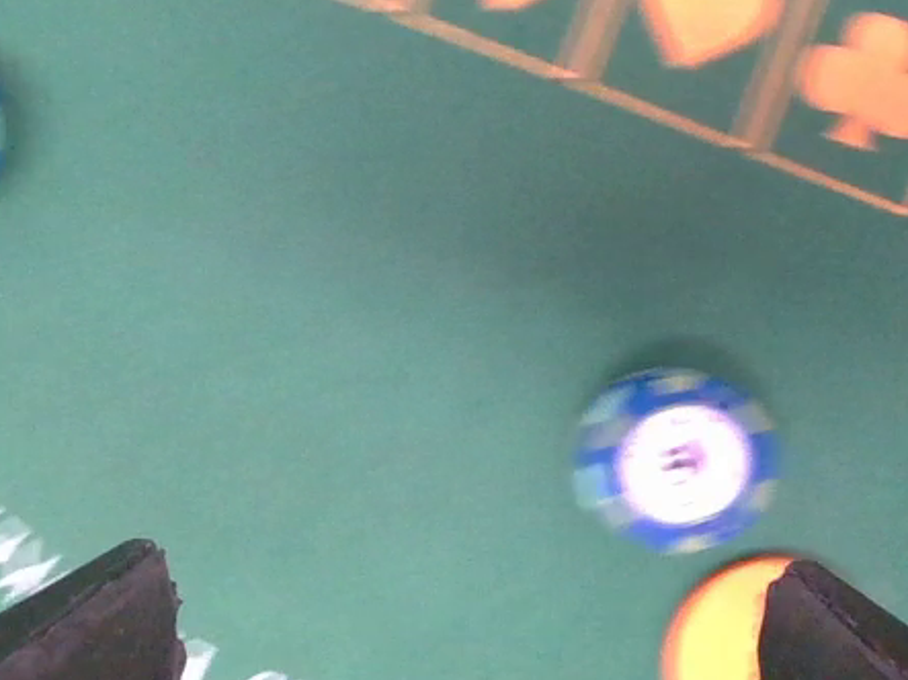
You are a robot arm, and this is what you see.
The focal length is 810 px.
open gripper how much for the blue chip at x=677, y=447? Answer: 0.045 m
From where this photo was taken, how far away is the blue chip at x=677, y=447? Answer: 0.180 m
